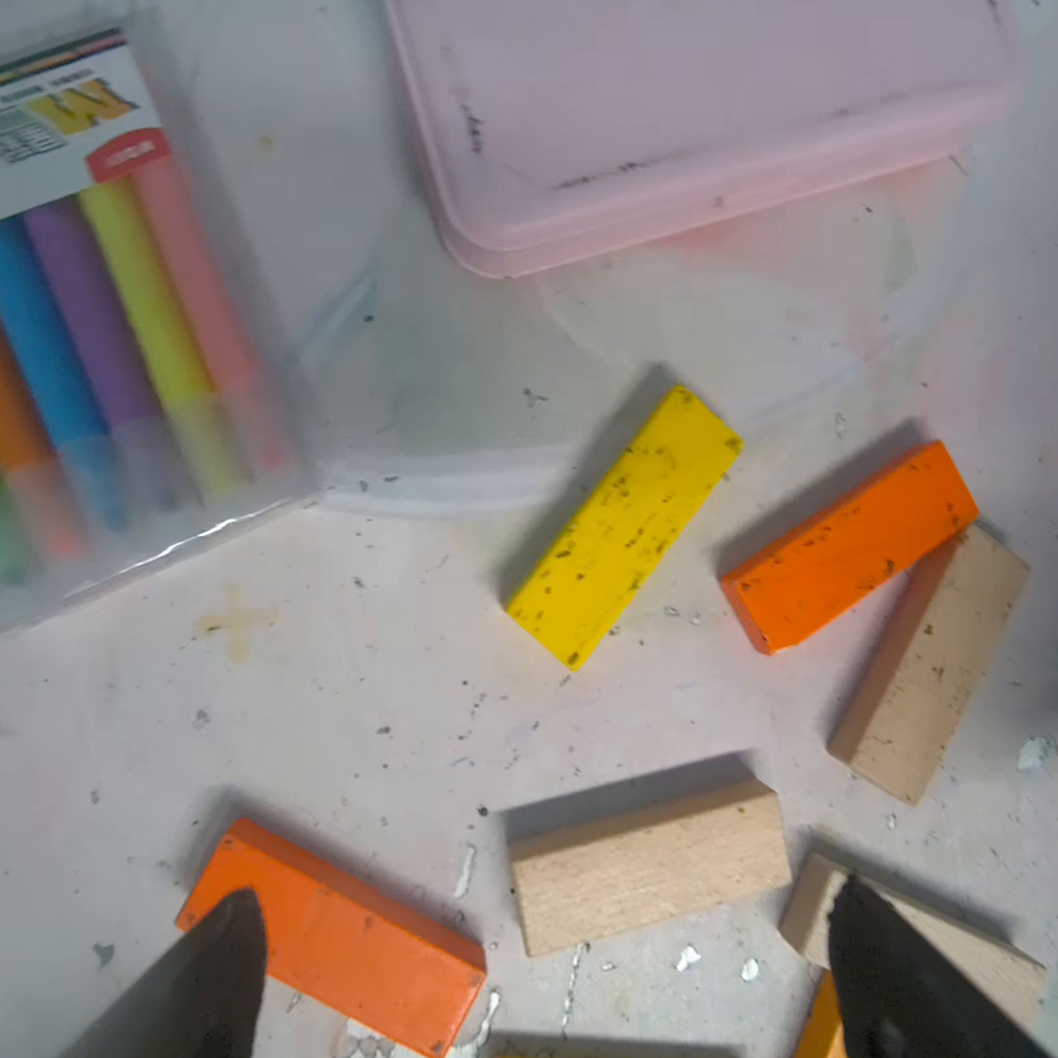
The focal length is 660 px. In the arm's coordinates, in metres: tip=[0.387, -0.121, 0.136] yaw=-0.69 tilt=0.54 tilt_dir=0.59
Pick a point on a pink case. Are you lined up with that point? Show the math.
Pink case: at (667, 62)
Going straight down, the gripper lands at: (483, 708)
Offset right in the picture ≈ 0.052 m
Offset up in the picture ≈ 0.184 m
Picture right, in the arm's axes = (cos(yaw), sin(yaw)) = (cos(-0.69), sin(-0.69)) = (0.771, -0.637)
Picture up, in the arm's axes = (-sin(yaw), cos(yaw)) = (0.637, 0.771)
Move = offset right · picture right + offset up · picture up = 0.052 · (0.771, -0.637) + 0.184 · (0.637, 0.771) = (0.157, 0.109) m
Target = tip + move = (0.387, -0.121) + (0.157, 0.109) = (0.544, -0.012) m
Length of the move = √(0.157² + 0.109²) = 0.191 m
Lined up (within 0.02 m)? 0.191 ≥ 0.02, so no
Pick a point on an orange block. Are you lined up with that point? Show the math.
Orange block: at (353, 950)
Going straight down, the gripper lands at: (483, 708)
Offset right in the picture ≈ -0.039 m
Offset up in the picture ≈ -0.062 m
Picture right, in the arm's axes = (cos(yaw), sin(yaw)) = (cos(-0.69), sin(-0.69)) = (0.771, -0.637)
Picture up, in the arm's axes = (-sin(yaw), cos(yaw)) = (0.637, 0.771)
Move = offset right · picture right + offset up · picture up = -0.039 · (0.771, -0.637) + (-0.062) · (0.637, 0.771) = (-0.070, -0.023) m
Target = tip + move = (0.387, -0.121) + (-0.070, -0.023) = (0.317, -0.144) m
Length of the move = √((-0.070)² + (-0.023)²) = 0.074 m
Lined up (within 0.02 m)? 0.074 ≥ 0.02, so no
